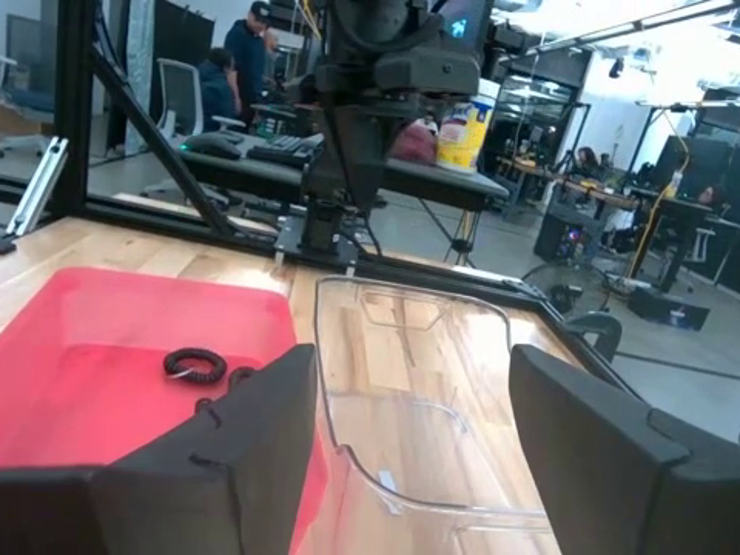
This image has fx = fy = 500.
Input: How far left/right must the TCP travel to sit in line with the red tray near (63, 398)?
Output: 229 mm to the left
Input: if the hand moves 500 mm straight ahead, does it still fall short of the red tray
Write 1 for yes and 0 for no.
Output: 0
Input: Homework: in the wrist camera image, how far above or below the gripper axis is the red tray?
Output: 147 mm down
